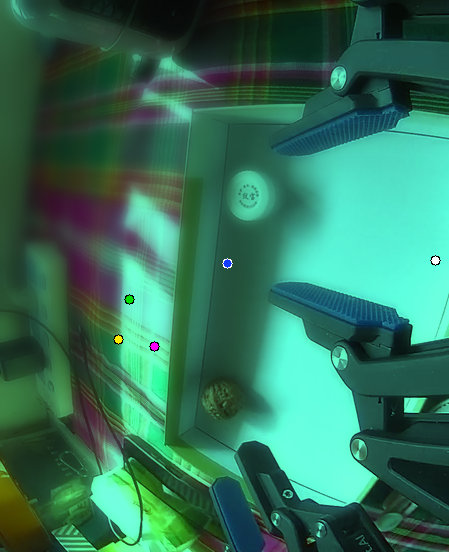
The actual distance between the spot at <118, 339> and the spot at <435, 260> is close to 0.267 metres.
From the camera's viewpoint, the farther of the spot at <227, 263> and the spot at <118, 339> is the spot at <118, 339>.
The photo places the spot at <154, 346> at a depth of 0.261 metres.
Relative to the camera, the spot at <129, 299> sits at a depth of 0.270 metres.
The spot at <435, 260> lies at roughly 0.132 metres from the camera.
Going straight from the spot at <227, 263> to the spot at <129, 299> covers 0.111 metres.
